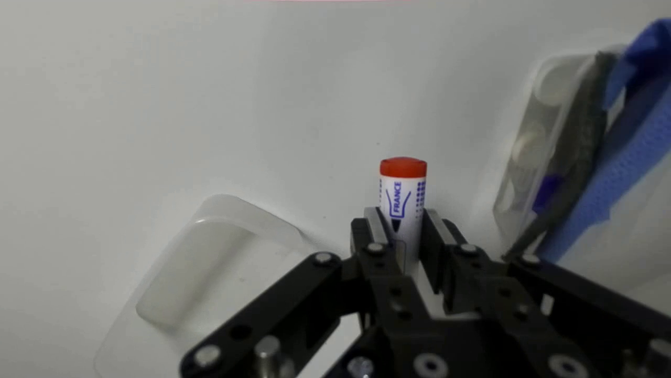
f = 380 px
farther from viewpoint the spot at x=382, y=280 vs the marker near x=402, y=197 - The marker near x=402, y=197
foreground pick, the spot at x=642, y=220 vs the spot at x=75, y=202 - The spot at x=75, y=202
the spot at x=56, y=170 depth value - 24.4 centimetres
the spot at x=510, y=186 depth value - 32.2 centimetres
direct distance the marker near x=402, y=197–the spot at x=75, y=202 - 22.5 centimetres
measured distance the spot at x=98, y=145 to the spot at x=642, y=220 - 47.9 centimetres
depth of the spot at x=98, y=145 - 24.2 centimetres
